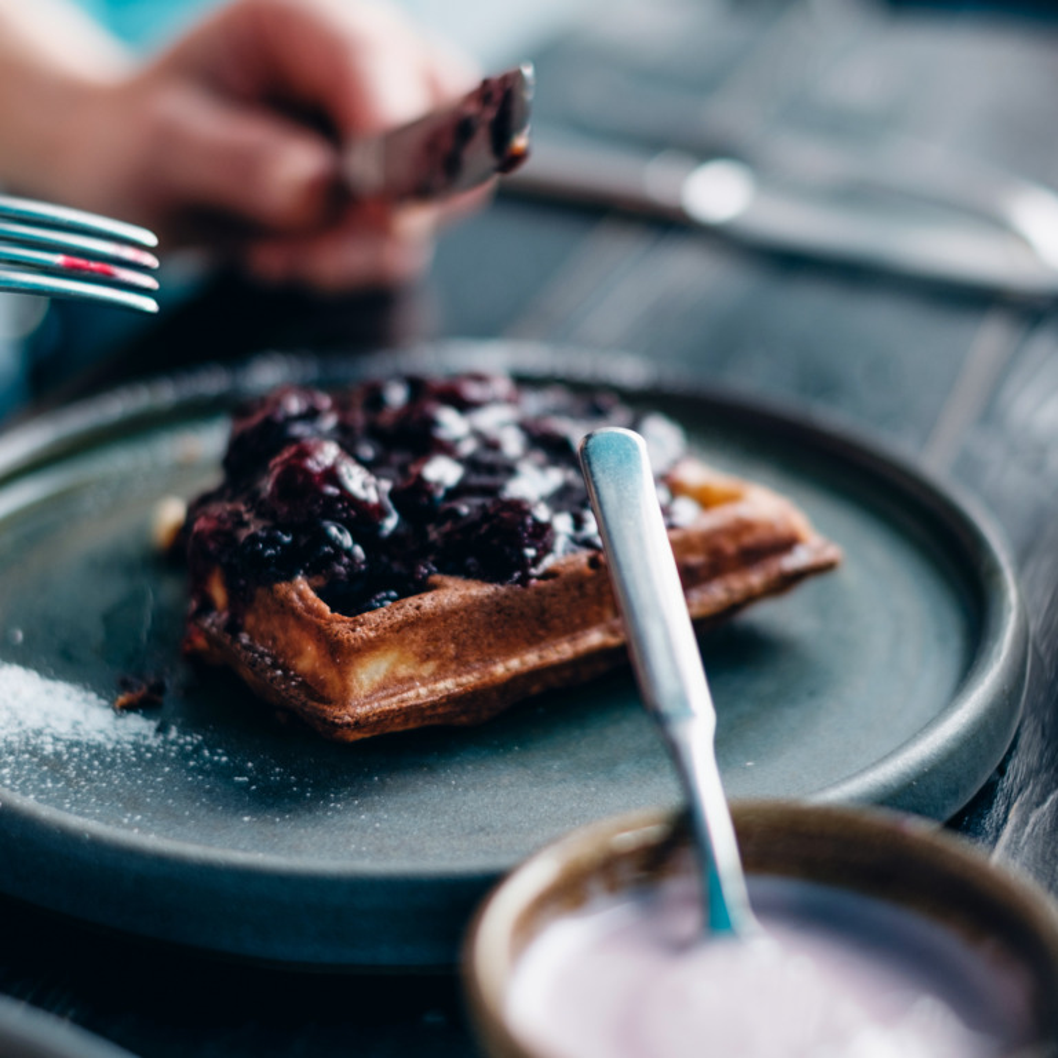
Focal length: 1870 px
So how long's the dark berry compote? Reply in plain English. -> Around 9.9 cm long.
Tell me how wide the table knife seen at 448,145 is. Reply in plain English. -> 1.9 cm or so.
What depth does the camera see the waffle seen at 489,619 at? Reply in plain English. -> Looks like 36.2 cm.
